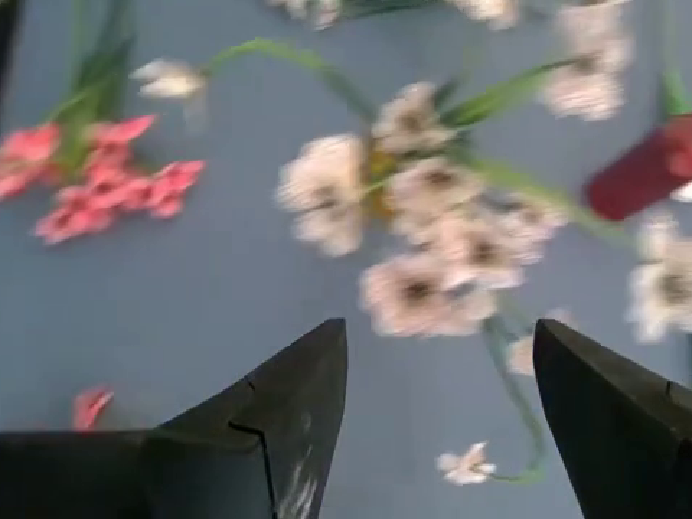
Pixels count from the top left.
Q1. How far are the tips of the gripper jaws from the red vase near [679, 156], in cm? Round it.
A1. 31 centimeters

Q2. What's the distance between the gripper's fingertips and the long green stem near [532, 473], in cm? Round it.
A2. 34 centimeters

